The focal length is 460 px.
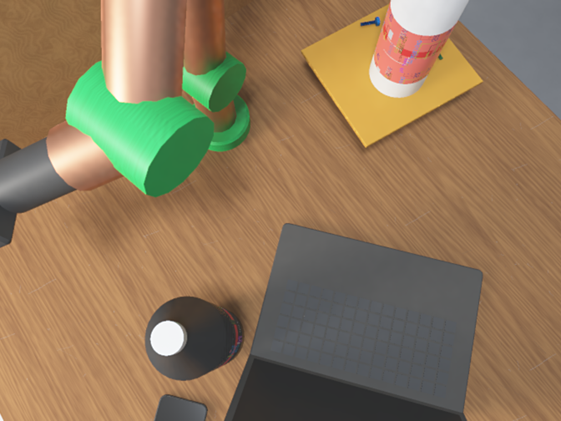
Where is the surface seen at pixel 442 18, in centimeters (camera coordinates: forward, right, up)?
(54.8, 18.9, 22.5)

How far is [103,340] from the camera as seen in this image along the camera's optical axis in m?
0.72

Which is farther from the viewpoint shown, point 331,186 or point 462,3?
point 331,186

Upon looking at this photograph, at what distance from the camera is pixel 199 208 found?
77.3 centimetres

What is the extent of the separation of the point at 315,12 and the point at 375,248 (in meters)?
0.46

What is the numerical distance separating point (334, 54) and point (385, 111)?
12.7cm

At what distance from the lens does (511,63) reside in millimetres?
1683

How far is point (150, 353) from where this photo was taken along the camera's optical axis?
476mm

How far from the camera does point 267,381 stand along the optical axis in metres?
0.64

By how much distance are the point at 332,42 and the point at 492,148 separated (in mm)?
324

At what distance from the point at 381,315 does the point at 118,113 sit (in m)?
0.52

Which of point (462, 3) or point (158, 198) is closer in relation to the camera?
point (462, 3)

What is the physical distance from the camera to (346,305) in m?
0.72

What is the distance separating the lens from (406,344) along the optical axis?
70.1 centimetres

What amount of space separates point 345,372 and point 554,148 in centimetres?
51.4

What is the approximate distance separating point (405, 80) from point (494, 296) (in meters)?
0.36

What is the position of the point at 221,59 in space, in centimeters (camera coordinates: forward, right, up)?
(59.8, -7.7, 19.6)

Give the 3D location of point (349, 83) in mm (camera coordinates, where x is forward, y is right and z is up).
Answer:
(736, 109, 202)

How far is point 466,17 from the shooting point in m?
1.73

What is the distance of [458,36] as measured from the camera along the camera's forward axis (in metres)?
0.85

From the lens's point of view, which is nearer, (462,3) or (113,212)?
(462,3)
